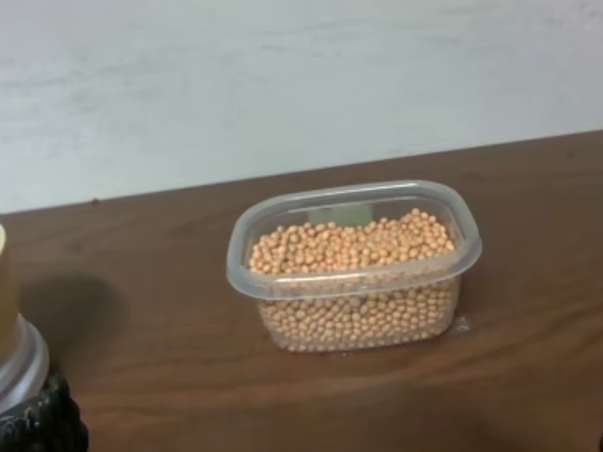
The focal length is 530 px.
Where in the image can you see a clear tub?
(459,261)

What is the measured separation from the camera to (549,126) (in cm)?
60.7

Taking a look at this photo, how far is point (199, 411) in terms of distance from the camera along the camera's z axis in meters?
0.325

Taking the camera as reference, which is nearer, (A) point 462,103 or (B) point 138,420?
(B) point 138,420

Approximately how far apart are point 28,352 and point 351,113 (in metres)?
0.391

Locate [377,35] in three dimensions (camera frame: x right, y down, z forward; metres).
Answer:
(0.080, -0.197, 0.550)

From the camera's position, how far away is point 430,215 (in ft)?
1.263

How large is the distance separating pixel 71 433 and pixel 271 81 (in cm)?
51.2

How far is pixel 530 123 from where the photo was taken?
605 millimetres

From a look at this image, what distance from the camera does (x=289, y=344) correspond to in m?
0.350

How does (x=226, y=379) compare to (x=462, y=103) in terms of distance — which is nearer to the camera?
(x=226, y=379)

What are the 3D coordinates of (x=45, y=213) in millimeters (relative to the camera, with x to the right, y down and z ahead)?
(-295, -14, 634)

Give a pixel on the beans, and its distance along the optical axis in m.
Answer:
(348, 248), 0.364 m

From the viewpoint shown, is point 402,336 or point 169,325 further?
point 169,325

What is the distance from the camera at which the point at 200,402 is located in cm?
33.4

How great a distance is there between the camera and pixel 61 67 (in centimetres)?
55.4

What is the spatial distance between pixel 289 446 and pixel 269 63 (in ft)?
1.301

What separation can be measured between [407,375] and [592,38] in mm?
453

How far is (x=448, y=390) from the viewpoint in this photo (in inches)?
12.16

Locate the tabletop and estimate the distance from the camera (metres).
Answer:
(556, 328), 0.339 metres
